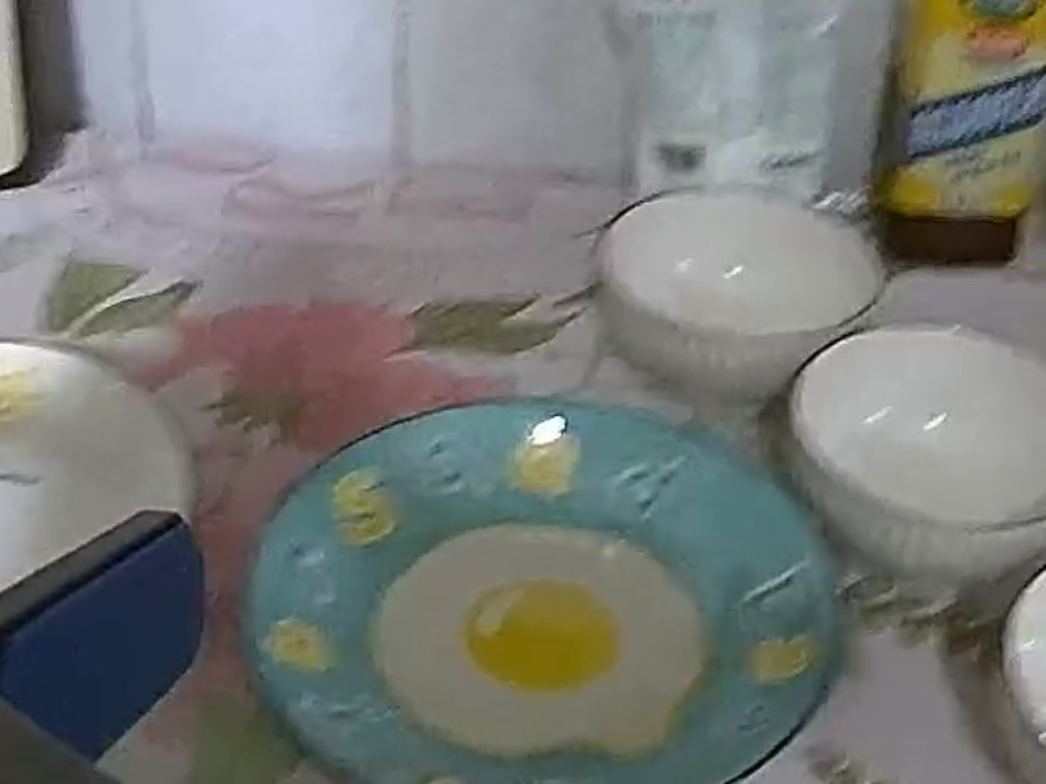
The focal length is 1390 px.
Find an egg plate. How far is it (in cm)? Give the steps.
Position in the image: (517, 612)
Edges: (244, 615), (836, 615)
Size in pixels = 836 - 244 = 592 px
True size ≈ 19.9 cm
Depth = focal length · true size / size in pixels = 1390 · 19.9 / 592 = 46.7 cm
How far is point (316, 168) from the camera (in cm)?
75.1
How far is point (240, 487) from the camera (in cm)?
52.9
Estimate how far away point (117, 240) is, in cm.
67.6
